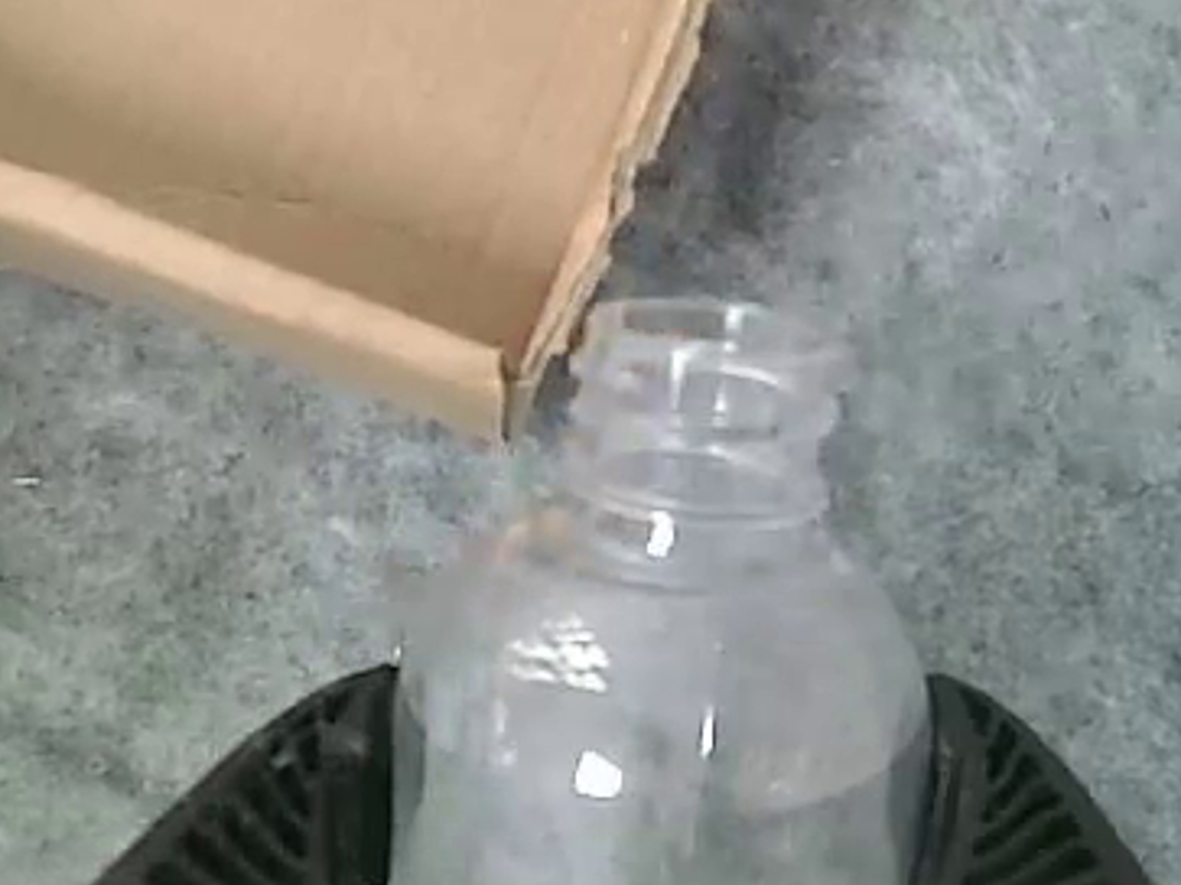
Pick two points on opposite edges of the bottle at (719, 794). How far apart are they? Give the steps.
True size ≈ 4.5 cm
Edges: (396, 772), (919, 808)
Size in the image = √((919 − 396)² + (808 − 772)²) = 524 px
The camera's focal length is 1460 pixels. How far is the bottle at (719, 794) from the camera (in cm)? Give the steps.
Distance from the camera = focal length × true size / size in the image = 1460 × 4.5 / 524 = 12.5 cm
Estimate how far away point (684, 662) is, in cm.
11.9
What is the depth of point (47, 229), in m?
0.13
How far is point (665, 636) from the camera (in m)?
0.12
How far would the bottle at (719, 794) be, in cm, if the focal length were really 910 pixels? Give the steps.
Distance from the camera = focal length × true size / size in the image = 910 × 4.5 / 524 = 7.8 cm
